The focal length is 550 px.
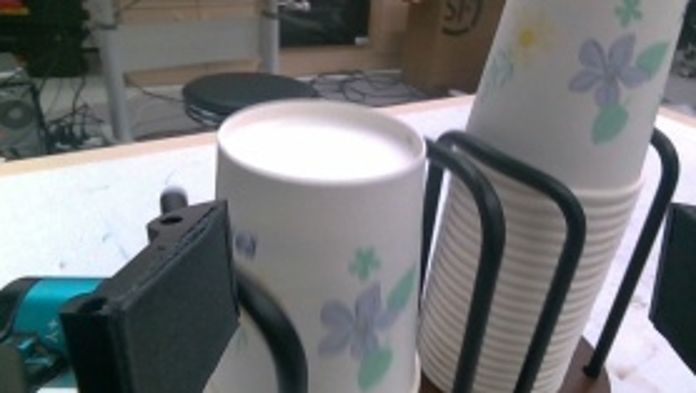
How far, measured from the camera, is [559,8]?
16.1 centimetres

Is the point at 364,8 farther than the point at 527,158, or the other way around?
the point at 364,8

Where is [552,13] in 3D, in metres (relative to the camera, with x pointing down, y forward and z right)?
(-0.055, 0.162, 0.062)

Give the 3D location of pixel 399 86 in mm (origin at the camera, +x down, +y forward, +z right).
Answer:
(-567, 2827, 270)

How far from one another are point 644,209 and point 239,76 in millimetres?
1139

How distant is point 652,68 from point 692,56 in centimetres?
430.8

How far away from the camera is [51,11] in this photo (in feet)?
7.81

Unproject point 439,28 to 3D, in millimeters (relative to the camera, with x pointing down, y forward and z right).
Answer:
(-800, 2609, 440)

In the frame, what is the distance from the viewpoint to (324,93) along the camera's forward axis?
8.666 feet

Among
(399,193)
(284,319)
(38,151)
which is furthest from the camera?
(38,151)

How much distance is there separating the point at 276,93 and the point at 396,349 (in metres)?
1.19

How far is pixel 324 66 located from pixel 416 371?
112.29 inches

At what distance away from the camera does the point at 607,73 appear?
160 mm

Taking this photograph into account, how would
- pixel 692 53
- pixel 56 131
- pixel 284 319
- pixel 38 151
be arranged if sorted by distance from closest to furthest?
1. pixel 284 319
2. pixel 38 151
3. pixel 56 131
4. pixel 692 53

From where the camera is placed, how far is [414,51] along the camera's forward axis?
9.257 ft

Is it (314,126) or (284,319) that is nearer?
(284,319)

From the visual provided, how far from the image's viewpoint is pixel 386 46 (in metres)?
3.03

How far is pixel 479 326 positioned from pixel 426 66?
2.68 m

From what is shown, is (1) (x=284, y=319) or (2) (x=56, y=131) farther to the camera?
(2) (x=56, y=131)

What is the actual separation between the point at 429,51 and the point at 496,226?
8.783 feet

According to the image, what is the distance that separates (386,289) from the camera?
136 mm

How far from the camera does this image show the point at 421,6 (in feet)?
8.90

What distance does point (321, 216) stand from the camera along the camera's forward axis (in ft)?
0.40
